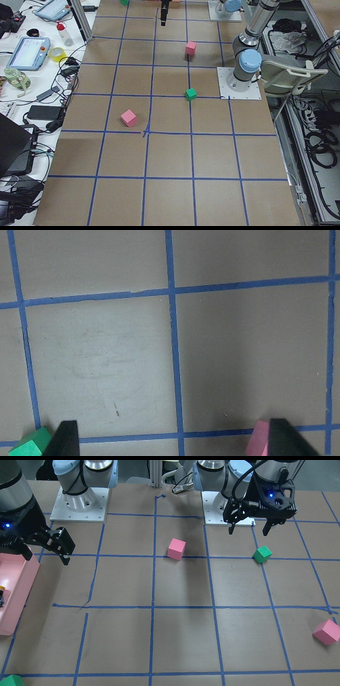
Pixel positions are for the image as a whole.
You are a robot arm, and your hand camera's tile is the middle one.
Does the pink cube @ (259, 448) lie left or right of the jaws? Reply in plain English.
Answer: The pink cube @ (259, 448) is positioned to the gripper's right.
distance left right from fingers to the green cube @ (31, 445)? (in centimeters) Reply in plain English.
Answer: Measured sideways from the fingers, the position of the green cube @ (31, 445) is 20.8 cm left.
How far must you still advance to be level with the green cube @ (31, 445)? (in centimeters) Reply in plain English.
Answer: The along-axis distance from the fingertips to the green cube @ (31, 445) works out to 30.6 cm.
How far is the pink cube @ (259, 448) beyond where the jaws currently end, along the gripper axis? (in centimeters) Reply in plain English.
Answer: Along the gripper's pointing direction, the pink cube @ (259, 448) lies ahead of the fingertips by 29.7 cm.
